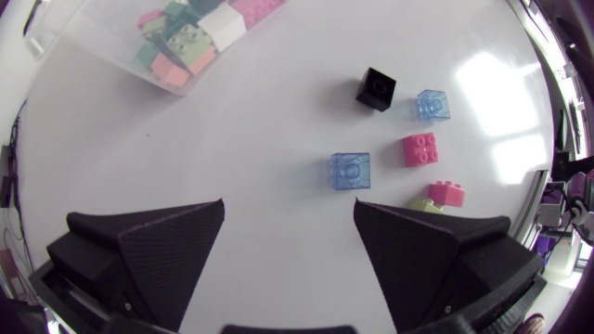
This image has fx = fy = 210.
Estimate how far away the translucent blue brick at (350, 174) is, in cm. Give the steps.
Real span ≈ 3.0 cm
Edge pixels: (350, 153), (350, 188)
Apparent span = 188 - 153 = 35 px
Distance from the camera = focal length × real span / apparent span = 210 × 3.0 / 35 = 18.0 cm
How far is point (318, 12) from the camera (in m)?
0.213
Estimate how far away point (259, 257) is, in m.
0.185
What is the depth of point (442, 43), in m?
0.214
